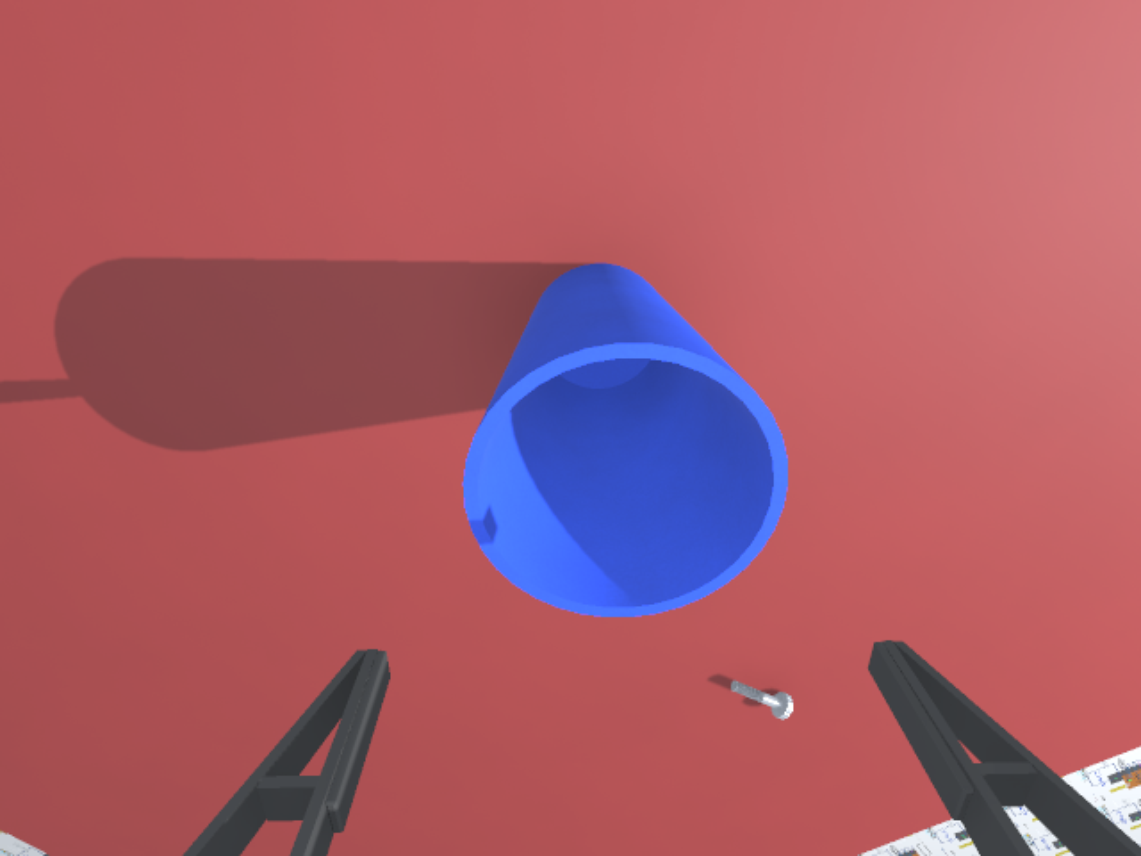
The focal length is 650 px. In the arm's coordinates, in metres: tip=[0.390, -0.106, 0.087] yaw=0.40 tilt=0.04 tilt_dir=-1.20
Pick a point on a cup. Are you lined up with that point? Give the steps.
Cup: pixel (621, 455)
Where the gripper would land: (591, 346)
Gap right in the image ~ 0.008 m
Gap up in the image ~ -0.021 m
Image right, in the arm's axes = (cos(yaw), sin(yaw)) = (cos(0.40), sin(0.40)) = (0.921, 0.389)
Image up, in the arm's axes = (-sin(yaw), cos(yaw)) = (-0.389, 0.921)
Move = gap right * image right + gap up * image up = 0.008 * (0.921, 0.389) + (-0.021) * (-0.389, 0.921) = (0.016, -0.016) m
New position = tip + move = (0.390, -0.106) + (0.016, -0.016) = (0.406, -0.122) m
Distance to move = sqrt(0.016**2 + (-0.016)**2) = 0.023 m
Lined up (within 0.02 m)? 0.023 >= 0.02, so no
